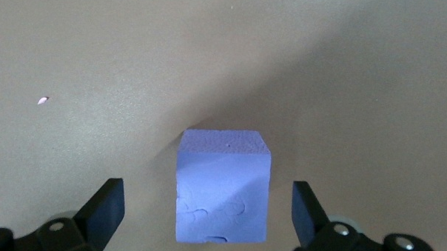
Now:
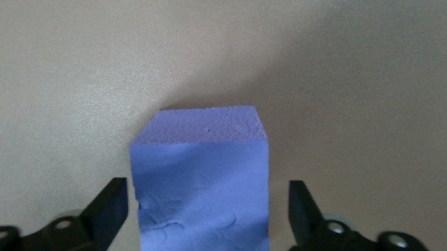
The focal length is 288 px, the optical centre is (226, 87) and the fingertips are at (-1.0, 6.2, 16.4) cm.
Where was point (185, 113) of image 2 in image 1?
[207, 133]
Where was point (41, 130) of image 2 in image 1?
[90, 139]
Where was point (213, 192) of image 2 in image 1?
[230, 188]
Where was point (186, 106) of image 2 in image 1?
[207, 126]
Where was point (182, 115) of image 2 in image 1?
[206, 134]
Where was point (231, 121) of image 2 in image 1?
[243, 141]
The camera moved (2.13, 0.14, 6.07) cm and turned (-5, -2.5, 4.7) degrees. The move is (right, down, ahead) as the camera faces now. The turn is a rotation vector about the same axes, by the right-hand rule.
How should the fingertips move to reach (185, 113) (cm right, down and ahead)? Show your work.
In image 1: (207, 133)
Lens distortion: small
With the camera's turn undone = (207, 133) rotated by (5, 2.5, -4.7) degrees = (222, 108)
Parallax in x = 222 - 185 = 37 px
Pixels from centre = 222 - 226 = -4 px
Depth = (focal length * move right - pixels from centre * move ahead) / parallax = (288 * 2.13 - (-4) * 6.07) / 37 = (613.44 - (-24.28)) / 37 = 637.72 / 37 = 17.2 cm
Right of the camera = (x - centre x) * depth / focal length = (185 - 226) * 17.2 / 288 = -2.4 cm
Down from the camera = (y - centre y) * depth / focal length = (113 - 87) * 17.2 / 288 = 1.6 cm
From the fingertips = (right, down, depth) - fingertips = (-2.4, 1.6, 17.2) - (-1.0, 6.2, 16.4) = (-1.4, -4.6, 0.8) cm
Between the fingers? no
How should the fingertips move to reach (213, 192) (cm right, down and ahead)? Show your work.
In image 1: (230, 188)
Lens distortion: small
With the camera's turn undone = (230, 188) rotated by (5, 2.5, -4.7) degrees = (249, 160)
Parallax in x = 249 - 213 = 36 px
Pixels from centre = 249 - 226 = 23 px
Depth = (focal length * move right - pixels from centre * move ahead) / parallax = (288 * 2.13 - 23 * 6.07) / 36 = (613.44 - 139.61) / 36 = 473.83 / 36 = 13.2 cm
Right of the camera = (x - centre x) * depth / focal length = (213 - 226) * 13.2 / 288 = -0.6 cm
Down from the camera = (y - centre y) * depth / focal length = (192 - 87) * 13.2 / 288 = 4.8 cm
From the fingertips = (right, down, depth) - fingertips = (-0.6, 4.8, 13.2) - (-1.0, 6.2, 16.4) = (0.4, -1.4, -3.2) cm
Between the fingers? maybe
